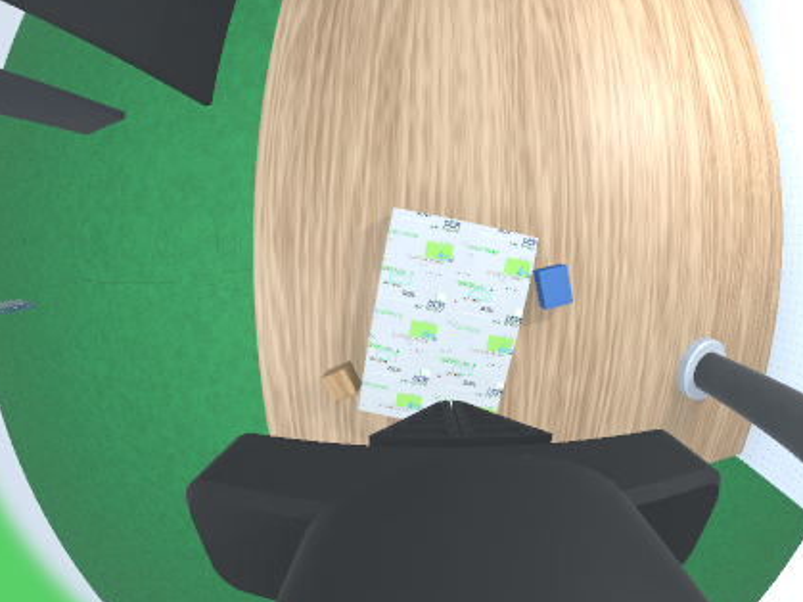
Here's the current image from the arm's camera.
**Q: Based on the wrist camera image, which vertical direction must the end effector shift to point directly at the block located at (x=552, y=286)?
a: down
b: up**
b

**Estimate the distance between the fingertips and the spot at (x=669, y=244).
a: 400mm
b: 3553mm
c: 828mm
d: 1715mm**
a

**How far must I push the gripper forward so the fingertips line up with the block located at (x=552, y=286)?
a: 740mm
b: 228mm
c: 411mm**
b

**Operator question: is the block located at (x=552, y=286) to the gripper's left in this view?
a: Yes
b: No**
b

